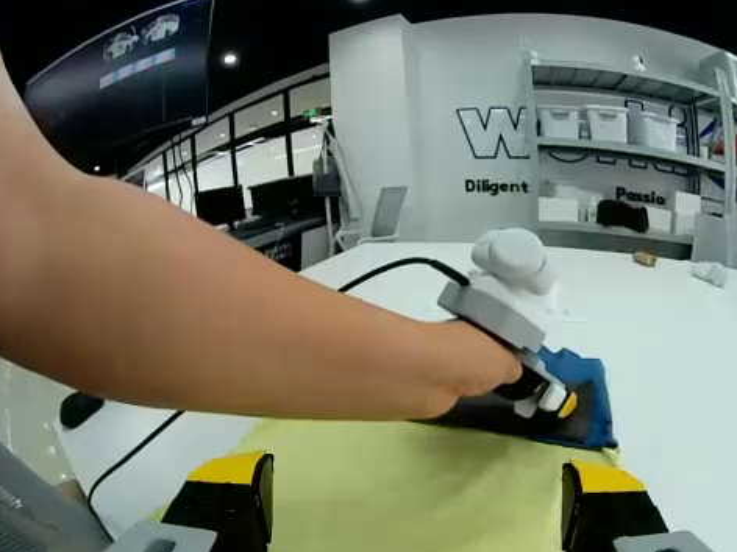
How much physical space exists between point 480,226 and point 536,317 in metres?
2.611

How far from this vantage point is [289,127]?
3.721 m

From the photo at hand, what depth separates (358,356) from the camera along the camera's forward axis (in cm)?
14.7

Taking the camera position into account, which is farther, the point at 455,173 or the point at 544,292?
the point at 455,173

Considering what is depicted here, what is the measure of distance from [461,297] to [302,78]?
4061 millimetres

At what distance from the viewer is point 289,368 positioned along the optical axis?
5.12 inches

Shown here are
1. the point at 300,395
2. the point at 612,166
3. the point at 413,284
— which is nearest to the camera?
the point at 300,395

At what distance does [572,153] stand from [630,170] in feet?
1.715

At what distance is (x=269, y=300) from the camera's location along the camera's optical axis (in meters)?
0.128

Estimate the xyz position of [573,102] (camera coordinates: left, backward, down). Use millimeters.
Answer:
(-1565, -1997, -1463)

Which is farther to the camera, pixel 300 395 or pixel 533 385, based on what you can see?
pixel 533 385

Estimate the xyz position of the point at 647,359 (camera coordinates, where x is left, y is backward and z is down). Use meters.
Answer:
(-0.373, -0.316, 0.103)

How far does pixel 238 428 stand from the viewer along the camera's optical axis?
0.319 metres

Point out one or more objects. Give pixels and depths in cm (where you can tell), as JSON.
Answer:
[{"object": "black cable", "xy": [388, 267]}, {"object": "blue garment", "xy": [591, 406], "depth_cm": 25.5}, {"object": "yellow cloth", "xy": [417, 530], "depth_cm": 18.0}]

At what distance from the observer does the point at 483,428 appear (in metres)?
0.272

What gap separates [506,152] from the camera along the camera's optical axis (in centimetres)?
239.6

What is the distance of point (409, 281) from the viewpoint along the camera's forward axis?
0.762 metres

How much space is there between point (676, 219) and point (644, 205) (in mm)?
565
